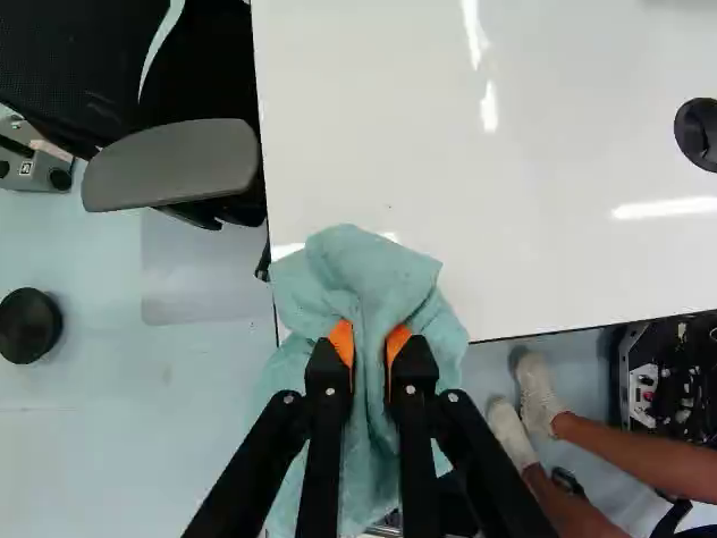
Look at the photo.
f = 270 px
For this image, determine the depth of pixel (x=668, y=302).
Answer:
0.255 metres
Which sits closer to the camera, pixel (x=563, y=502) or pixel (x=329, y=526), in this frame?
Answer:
pixel (x=329, y=526)
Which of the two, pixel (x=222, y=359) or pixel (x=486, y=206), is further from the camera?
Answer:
pixel (x=222, y=359)
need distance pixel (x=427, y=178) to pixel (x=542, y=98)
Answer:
0.158 metres
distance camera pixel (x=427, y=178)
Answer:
0.298 metres
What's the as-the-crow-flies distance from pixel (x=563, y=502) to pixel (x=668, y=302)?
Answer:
0.711 metres
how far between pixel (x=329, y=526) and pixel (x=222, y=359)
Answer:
1.187 metres
